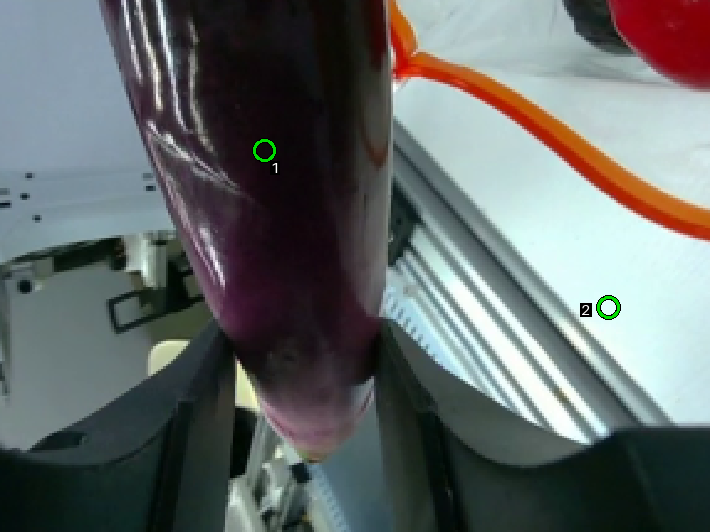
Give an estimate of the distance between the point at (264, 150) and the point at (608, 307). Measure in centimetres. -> around 33.2 centimetres
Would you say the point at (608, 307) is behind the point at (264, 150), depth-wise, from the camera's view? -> yes
